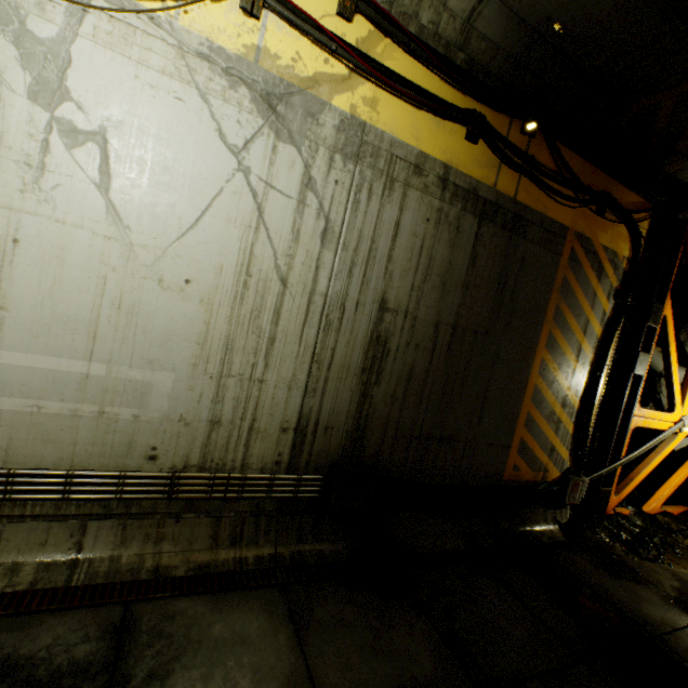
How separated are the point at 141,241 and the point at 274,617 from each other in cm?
393

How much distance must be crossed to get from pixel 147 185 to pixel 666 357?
10321 millimetres

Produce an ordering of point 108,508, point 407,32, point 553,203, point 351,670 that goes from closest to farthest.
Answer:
point 351,670, point 108,508, point 407,32, point 553,203

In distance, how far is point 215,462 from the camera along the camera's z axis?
4015 millimetres

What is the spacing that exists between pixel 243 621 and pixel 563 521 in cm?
633

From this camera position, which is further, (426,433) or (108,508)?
(426,433)

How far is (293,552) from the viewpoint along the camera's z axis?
4332 mm

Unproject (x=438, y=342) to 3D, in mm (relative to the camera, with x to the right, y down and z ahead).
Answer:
(1378, -23, 5043)

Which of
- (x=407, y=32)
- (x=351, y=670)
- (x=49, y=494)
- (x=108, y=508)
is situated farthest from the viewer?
(x=407, y=32)

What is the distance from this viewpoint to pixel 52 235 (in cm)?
313

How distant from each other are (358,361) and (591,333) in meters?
4.78

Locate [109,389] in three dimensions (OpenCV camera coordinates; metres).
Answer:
(-2.36, 0.46, 3.49)

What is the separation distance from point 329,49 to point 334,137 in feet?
2.89

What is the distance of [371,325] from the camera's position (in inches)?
180

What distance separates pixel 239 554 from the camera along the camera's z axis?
13.4 ft

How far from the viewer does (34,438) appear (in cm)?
330

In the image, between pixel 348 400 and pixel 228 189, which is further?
pixel 348 400

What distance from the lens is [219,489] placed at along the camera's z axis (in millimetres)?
4039

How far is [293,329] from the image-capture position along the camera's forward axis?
415cm

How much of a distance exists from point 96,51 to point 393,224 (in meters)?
3.33

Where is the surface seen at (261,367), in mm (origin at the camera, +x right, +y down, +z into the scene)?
(-972, 273, 4062)

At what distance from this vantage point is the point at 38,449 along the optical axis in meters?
3.33

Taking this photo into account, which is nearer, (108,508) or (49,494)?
(49,494)
